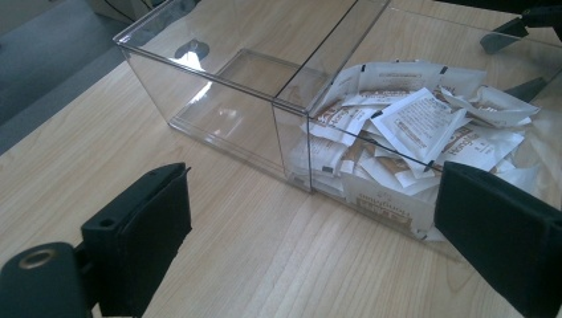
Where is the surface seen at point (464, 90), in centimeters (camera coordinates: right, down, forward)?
(16.0, -6.0, 24.9)

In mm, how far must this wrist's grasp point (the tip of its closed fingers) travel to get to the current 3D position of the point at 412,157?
115

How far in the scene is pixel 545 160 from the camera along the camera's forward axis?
189 mm

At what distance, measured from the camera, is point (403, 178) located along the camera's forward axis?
203 mm

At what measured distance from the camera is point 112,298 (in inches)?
2.48

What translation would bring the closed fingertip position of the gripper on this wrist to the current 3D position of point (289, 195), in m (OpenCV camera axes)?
(-0.002, 0.026, 0.153)

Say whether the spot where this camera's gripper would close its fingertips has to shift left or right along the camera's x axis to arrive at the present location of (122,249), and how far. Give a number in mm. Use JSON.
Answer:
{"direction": "left", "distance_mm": 43}

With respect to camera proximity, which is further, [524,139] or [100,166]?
[100,166]

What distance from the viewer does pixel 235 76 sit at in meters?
0.369

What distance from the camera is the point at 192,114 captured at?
269mm

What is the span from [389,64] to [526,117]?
0.345ft

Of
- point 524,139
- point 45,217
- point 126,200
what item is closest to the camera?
point 126,200

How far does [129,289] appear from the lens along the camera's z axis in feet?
0.208

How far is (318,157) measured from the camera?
0.231 m

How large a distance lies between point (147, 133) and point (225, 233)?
0.160 m

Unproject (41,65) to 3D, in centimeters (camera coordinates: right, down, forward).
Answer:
(-125.7, -49.2, 149.8)

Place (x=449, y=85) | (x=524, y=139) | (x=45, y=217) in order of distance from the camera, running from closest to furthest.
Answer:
(x=524, y=139), (x=449, y=85), (x=45, y=217)

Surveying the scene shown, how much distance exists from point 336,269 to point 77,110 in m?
0.362

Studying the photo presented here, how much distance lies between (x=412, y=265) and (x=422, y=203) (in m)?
0.064

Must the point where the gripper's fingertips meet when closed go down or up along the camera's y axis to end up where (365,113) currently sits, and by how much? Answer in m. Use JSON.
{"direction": "up", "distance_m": 0.045}

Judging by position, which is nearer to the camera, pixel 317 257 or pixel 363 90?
pixel 317 257

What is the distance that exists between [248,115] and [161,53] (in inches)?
5.52

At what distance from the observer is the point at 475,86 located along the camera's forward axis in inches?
9.55

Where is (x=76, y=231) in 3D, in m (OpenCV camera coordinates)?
(-0.191, 0.067, 0.266)

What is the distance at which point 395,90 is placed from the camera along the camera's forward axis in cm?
26.3

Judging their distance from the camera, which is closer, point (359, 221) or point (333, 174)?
point (333, 174)

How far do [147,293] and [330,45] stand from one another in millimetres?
204
